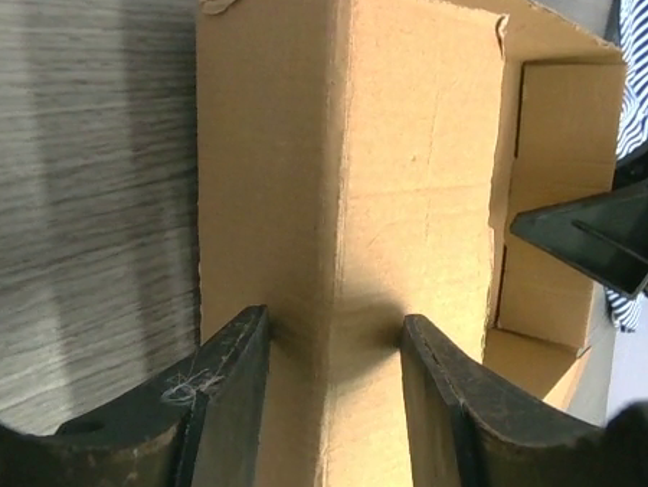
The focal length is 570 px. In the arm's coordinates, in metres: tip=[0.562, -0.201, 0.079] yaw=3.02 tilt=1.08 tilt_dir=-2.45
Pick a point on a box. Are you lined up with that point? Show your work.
Box: pixel (392, 103)
Where the gripper would land if lowered straight down: (329, 313)
Gap right in the picture: about 0.004 m
Gap up in the picture: about 0.053 m
Picture right, in the arm's axes = (cos(yaw), sin(yaw)) = (cos(3.02), sin(3.02)) = (-0.993, 0.121)
Picture up, in the arm's axes = (-sin(yaw), cos(yaw)) = (-0.121, -0.993)
Move = gap right * picture right + gap up * picture up = 0.004 * (-0.993, 0.121) + 0.053 * (-0.121, -0.993) = (-0.010, -0.052) m
Goal = tip + move = (0.562, -0.201) + (-0.010, -0.052) = (0.552, -0.253) m
Distance to move = sqrt((-0.010)^2 + (-0.052)^2) = 0.053 m
Lined up (within 0.02 m)? 0.053 >= 0.02, so no
